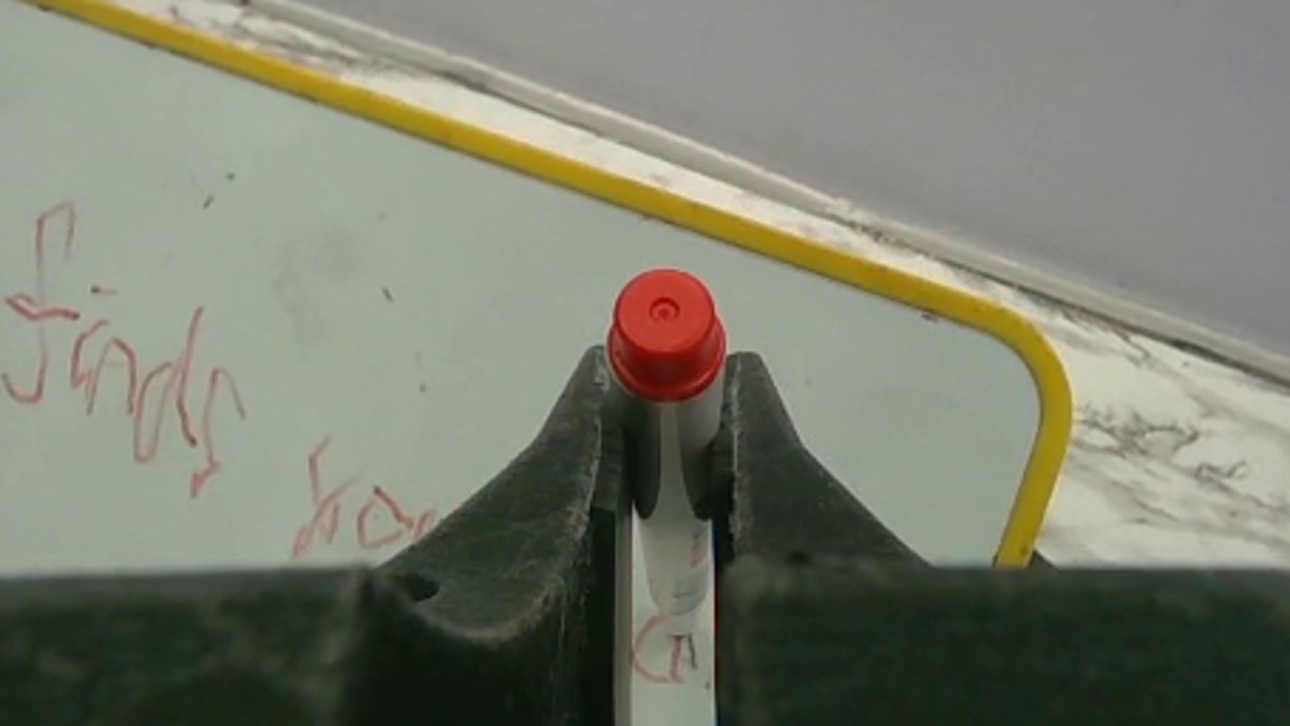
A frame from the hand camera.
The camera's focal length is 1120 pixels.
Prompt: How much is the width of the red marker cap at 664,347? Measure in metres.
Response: about 0.011 metres

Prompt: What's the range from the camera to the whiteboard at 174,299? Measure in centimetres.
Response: about 23.1 centimetres

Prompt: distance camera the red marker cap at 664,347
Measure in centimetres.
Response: about 10.8 centimetres

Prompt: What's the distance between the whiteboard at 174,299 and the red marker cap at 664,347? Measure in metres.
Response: about 0.165 metres

